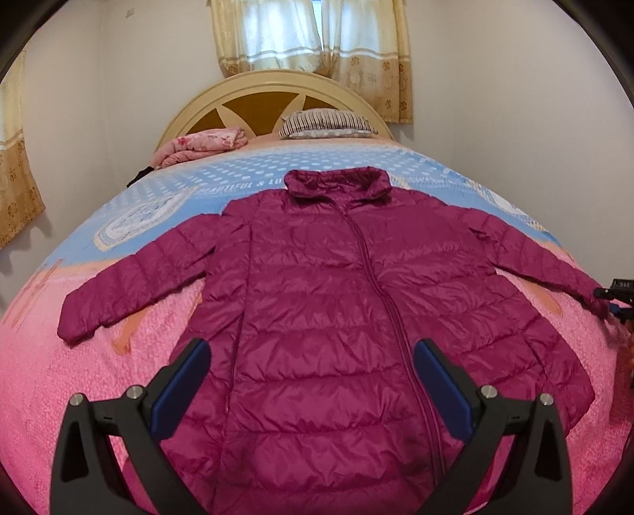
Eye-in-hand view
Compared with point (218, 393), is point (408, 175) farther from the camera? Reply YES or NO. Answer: YES.
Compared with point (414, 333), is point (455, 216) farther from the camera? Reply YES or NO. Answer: YES.
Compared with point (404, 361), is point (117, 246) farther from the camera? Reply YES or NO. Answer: YES.
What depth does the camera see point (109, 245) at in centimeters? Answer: 45.1 cm.
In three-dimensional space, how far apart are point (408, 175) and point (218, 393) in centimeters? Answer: 76.4 cm.
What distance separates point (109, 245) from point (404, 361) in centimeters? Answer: 64.7 cm.
